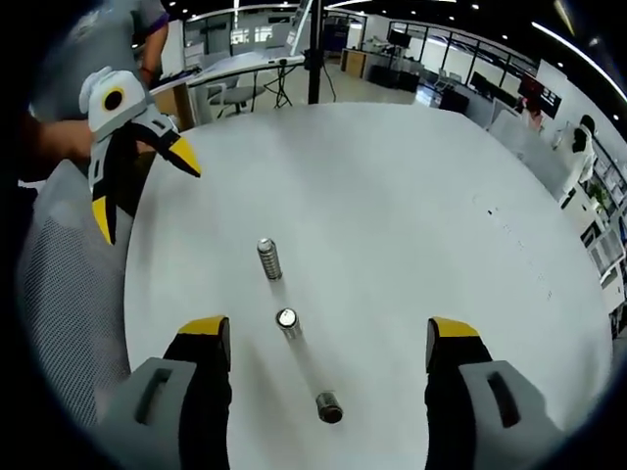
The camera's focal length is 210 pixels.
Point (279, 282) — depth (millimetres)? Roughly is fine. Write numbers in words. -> Two hundred four millimetres.
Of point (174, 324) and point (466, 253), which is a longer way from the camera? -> Point (466, 253).
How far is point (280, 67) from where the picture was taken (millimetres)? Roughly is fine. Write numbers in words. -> Three hundred twenty-nine millimetres.
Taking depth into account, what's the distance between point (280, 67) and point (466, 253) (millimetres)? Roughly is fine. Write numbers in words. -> Four hundred eighty-three millimetres.
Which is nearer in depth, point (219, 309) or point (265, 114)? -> Point (219, 309).
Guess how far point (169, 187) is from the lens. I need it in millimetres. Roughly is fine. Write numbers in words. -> Two hundred eighty-four millimetres.
